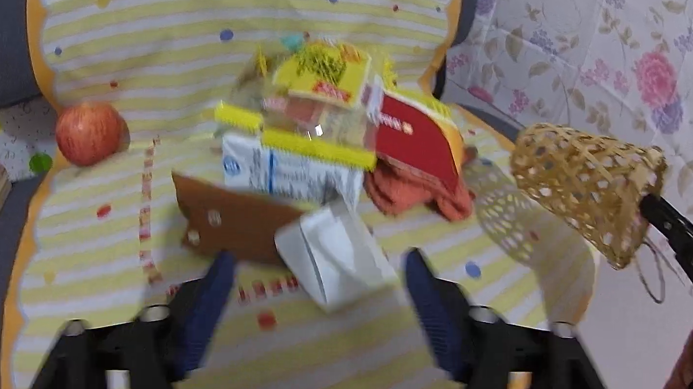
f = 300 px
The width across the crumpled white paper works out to 5 centimeters.
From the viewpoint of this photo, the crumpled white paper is 17 centimeters away.
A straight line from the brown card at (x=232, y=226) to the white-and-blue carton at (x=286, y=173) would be 6 centimeters long.
